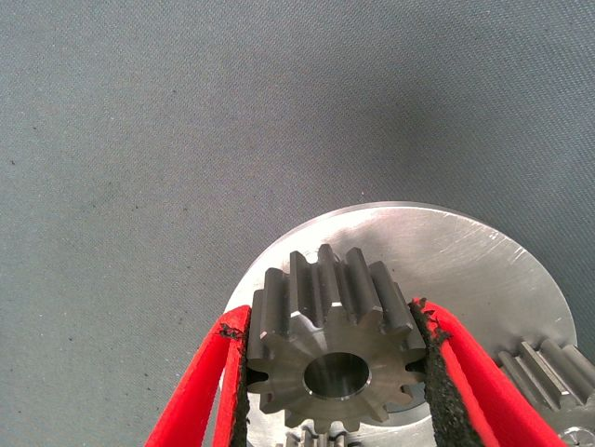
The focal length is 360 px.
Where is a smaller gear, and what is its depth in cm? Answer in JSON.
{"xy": [330, 349], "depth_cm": 7.9}
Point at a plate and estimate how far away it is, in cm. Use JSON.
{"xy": [464, 251], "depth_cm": 12.5}
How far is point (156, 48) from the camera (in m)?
0.124
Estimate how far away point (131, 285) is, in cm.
15.1
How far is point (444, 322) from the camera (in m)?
0.078
